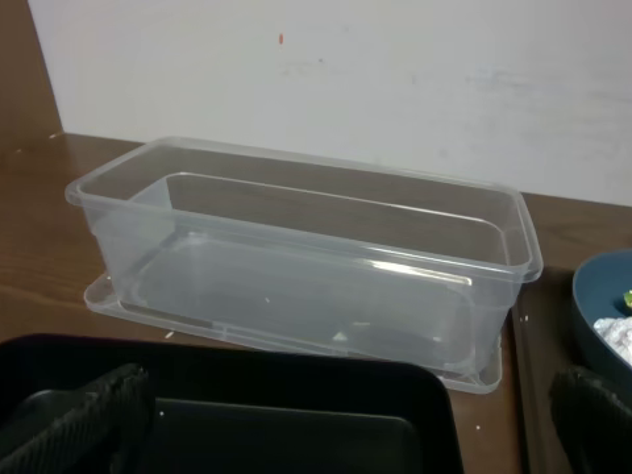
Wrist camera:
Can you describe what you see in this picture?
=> A clear, empty plastic container sits on a brown wooden surface against a pale wall, with a black tray in front of it and part of a blue dish holding something white at the right.
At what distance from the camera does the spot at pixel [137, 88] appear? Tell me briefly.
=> 61.9 cm.
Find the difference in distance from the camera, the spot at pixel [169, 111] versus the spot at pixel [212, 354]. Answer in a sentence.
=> I'd say 36.2 cm.
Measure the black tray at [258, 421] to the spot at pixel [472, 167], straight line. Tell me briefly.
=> roughly 44.0 cm
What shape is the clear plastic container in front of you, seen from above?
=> A long rectangle with rounded corners
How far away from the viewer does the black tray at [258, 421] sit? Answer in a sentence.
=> I'd estimate 26.7 cm.
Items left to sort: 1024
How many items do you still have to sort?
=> I still have 1024 items to sort.
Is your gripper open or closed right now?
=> Open
